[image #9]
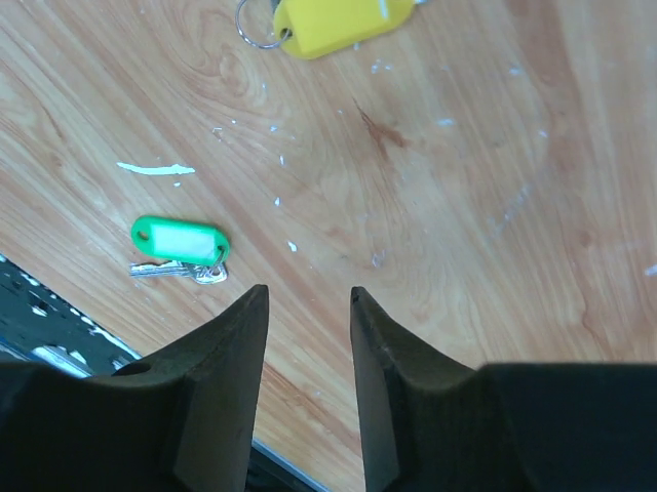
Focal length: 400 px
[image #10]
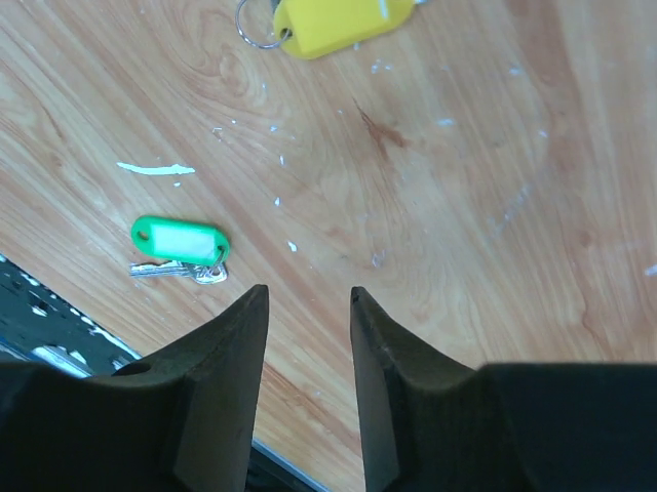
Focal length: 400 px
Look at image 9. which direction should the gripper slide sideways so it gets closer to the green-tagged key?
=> left
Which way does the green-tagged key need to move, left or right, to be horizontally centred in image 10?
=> right
